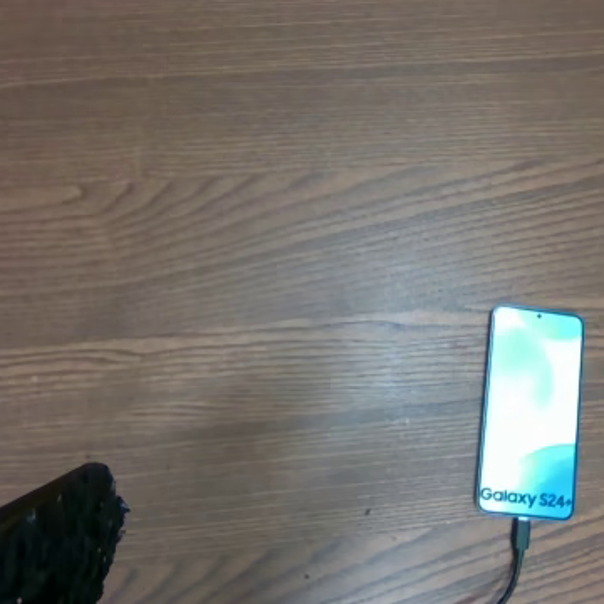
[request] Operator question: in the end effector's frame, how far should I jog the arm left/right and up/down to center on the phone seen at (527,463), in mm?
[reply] Move the gripper 108 mm to the right and 219 mm down.
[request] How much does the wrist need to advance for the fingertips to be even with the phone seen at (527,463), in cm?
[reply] Something like 25 cm.
